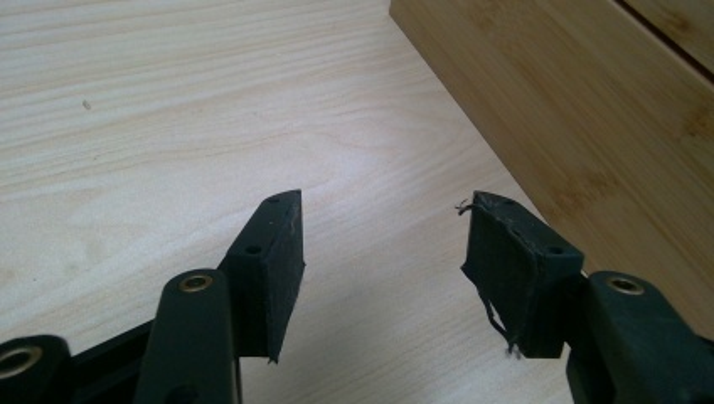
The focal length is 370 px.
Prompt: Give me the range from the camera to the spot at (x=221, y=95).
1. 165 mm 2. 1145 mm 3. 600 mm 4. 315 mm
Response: 1

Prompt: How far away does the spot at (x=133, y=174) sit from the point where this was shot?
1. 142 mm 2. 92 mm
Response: 1

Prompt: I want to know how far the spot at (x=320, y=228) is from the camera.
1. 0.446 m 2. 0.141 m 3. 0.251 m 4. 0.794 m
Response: 2

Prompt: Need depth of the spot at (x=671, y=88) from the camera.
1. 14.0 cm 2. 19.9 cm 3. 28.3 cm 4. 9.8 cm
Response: 4

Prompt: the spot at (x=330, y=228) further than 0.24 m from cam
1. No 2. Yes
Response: 1

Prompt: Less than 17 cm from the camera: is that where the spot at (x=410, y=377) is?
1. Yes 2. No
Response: 1

